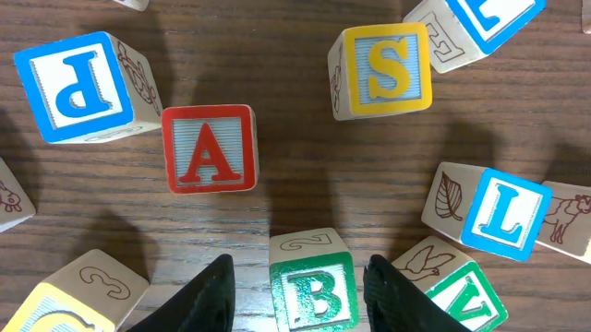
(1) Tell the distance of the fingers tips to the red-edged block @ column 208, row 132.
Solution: 5.3 centimeters
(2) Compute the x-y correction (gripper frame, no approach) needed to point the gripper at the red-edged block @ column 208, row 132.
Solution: 2.8 centimeters to the left, 3.9 centimeters up
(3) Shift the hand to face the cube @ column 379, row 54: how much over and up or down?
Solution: 2.8 centimeters to the right, 6.1 centimeters up
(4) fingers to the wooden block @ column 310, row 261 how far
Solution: 1.3 centimeters
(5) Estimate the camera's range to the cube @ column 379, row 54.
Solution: 10.2 centimeters
